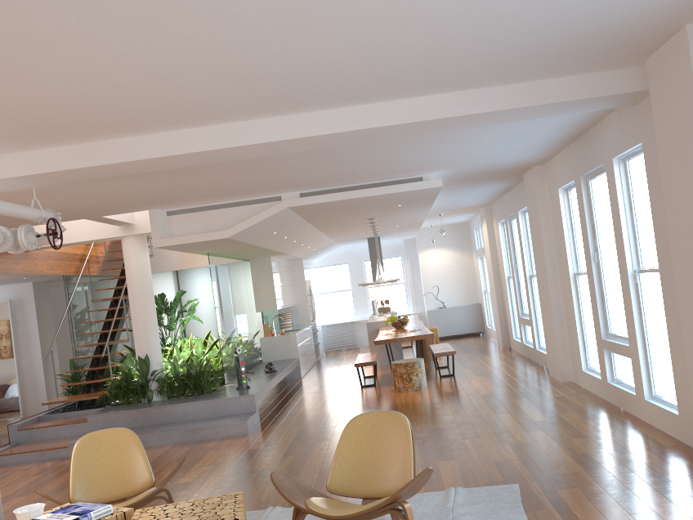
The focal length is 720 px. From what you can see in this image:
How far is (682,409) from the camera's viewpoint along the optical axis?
5.38m

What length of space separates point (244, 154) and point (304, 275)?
33.6 ft

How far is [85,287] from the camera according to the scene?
11975 millimetres

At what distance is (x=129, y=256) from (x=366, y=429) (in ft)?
20.2

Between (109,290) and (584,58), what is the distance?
10.2 metres

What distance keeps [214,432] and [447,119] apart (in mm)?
4801

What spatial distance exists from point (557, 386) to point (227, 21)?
6.66 metres

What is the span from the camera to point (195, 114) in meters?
4.91

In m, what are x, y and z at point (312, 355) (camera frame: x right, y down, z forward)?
(-0.71, 2.01, 15.24)

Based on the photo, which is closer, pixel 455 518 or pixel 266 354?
pixel 455 518

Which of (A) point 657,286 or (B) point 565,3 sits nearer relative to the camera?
(B) point 565,3

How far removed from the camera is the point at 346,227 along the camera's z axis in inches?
483

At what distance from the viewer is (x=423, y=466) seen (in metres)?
5.81

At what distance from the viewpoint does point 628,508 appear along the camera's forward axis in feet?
13.8

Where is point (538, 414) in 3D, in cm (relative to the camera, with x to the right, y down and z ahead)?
(193, 155, 721)

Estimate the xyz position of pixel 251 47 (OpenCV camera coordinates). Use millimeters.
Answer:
(-488, -1088, 3769)

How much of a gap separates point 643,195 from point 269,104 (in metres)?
3.23

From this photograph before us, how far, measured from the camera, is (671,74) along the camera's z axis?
4575mm

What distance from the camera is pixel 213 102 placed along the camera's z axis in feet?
15.4

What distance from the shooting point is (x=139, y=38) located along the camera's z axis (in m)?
3.46

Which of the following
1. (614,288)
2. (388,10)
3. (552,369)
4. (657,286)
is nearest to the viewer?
(388,10)

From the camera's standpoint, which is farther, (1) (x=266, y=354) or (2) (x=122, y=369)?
(1) (x=266, y=354)

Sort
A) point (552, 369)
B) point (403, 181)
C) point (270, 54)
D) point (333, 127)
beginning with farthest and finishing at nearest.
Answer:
1. point (552, 369)
2. point (403, 181)
3. point (333, 127)
4. point (270, 54)
